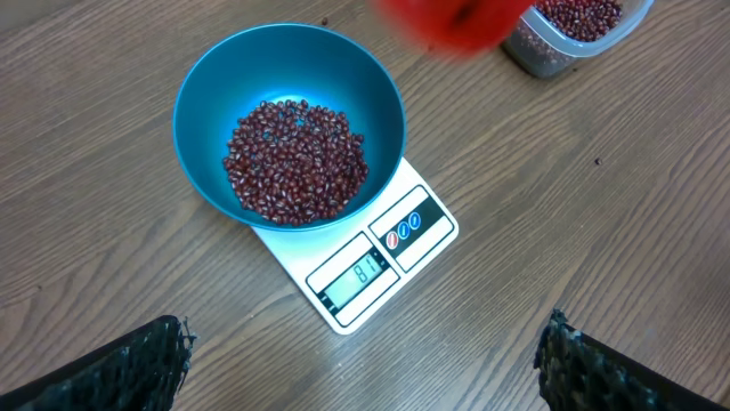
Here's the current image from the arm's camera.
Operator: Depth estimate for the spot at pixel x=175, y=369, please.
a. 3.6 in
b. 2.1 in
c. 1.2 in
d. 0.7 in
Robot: a. 3.6 in
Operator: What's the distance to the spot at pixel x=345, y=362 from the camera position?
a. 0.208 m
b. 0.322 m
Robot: b. 0.322 m
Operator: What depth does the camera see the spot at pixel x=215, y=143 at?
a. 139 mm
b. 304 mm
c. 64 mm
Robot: b. 304 mm
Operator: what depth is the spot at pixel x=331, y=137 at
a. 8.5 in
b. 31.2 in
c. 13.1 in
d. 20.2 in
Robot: c. 13.1 in
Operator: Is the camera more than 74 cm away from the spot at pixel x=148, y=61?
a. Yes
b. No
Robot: b. No
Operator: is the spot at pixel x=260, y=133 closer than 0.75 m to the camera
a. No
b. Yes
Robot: b. Yes
